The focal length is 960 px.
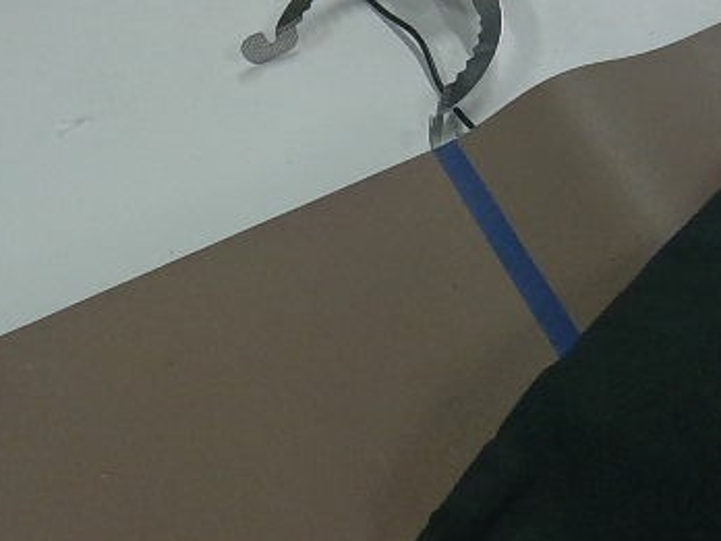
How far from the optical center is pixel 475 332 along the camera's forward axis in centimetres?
33.7

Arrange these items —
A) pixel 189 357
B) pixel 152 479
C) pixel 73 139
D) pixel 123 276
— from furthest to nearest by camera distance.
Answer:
pixel 73 139 → pixel 123 276 → pixel 189 357 → pixel 152 479

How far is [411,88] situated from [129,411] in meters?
0.27

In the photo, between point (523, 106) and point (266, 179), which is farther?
point (266, 179)

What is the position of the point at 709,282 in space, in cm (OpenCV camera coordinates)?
(11.5, 0.4, 32.0)

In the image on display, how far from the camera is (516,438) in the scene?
1.011 feet

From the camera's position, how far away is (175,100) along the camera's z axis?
0.56 meters

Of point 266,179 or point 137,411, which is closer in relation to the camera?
point 137,411

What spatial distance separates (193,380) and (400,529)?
0.301 ft

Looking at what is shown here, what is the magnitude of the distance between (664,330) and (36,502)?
8.57 inches

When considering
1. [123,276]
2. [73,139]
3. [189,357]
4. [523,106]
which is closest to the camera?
[189,357]

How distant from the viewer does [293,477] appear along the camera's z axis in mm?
321

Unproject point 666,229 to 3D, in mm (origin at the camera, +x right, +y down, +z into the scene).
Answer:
(108, -15, 345)

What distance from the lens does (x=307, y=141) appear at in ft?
1.72

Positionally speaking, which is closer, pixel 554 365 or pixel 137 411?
pixel 554 365

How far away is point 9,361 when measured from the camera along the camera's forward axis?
1.181ft

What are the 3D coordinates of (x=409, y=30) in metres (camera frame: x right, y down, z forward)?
(0.028, -0.139, 0.554)

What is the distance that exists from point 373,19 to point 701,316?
0.32 metres

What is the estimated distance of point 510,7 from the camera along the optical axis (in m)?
0.56

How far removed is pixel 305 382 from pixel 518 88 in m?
0.26

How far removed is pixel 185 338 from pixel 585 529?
0.15 metres

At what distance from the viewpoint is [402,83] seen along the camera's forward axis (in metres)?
0.54

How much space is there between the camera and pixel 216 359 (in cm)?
34.7
